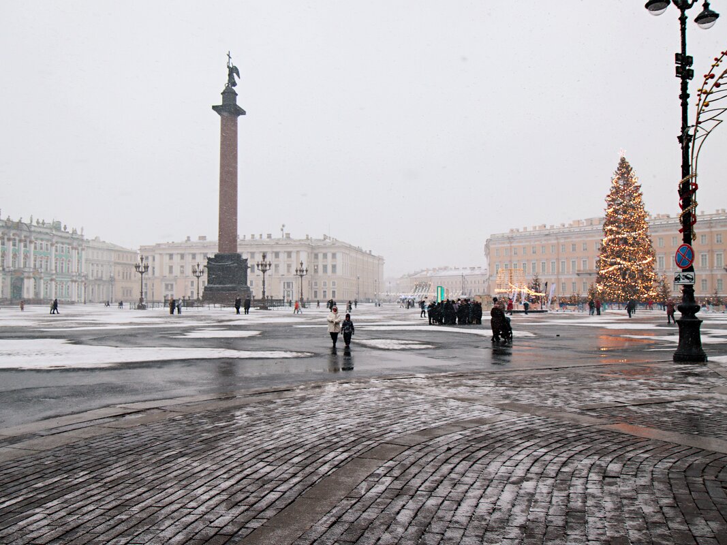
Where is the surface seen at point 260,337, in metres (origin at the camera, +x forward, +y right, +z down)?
(20.60, -3.65, 2.31)

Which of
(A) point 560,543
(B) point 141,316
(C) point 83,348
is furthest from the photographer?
(B) point 141,316

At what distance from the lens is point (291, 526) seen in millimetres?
3589

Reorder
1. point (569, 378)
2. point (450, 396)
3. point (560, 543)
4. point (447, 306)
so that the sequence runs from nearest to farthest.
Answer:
point (560, 543) → point (450, 396) → point (569, 378) → point (447, 306)

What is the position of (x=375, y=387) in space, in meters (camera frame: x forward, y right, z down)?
(9.26, 0.18, 1.82)

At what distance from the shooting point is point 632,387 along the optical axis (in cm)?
923

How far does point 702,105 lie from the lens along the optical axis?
1245 centimetres

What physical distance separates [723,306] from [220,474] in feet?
216

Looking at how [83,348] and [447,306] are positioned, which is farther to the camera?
[447,306]

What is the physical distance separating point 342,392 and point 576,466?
449cm

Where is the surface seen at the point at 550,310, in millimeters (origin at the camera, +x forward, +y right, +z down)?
(57048, 18136, 3753)

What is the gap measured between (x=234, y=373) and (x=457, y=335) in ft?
42.9

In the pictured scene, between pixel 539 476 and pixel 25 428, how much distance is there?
5403 millimetres

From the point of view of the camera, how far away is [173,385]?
944cm

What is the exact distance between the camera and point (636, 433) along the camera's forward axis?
5.96 m

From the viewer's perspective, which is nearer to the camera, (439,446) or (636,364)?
(439,446)

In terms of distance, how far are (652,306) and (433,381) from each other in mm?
53829

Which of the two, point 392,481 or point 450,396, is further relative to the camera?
point 450,396

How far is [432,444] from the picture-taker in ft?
18.1

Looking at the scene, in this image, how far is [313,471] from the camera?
4681mm

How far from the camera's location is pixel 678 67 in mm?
12366

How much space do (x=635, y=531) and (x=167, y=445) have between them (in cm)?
403

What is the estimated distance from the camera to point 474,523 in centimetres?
363
